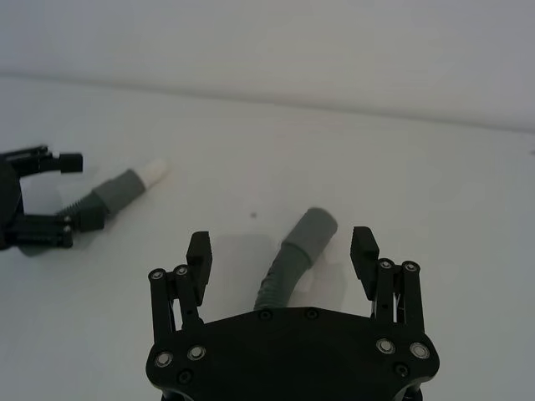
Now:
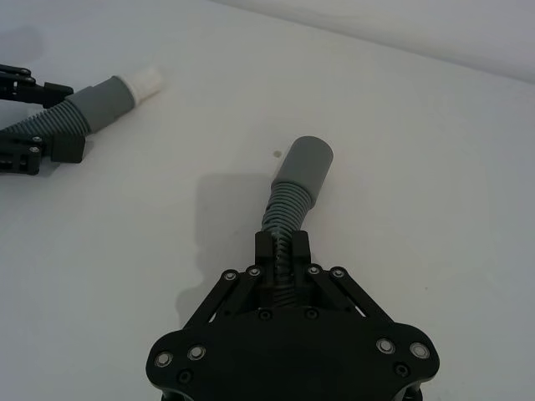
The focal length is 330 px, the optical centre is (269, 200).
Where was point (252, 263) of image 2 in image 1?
hidden
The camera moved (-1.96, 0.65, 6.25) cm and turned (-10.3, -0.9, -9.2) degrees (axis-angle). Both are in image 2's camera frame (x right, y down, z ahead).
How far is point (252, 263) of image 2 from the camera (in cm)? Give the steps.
Match in image 1: hidden, so can't triangulate
Depth by eye ≈ 19.6 cm
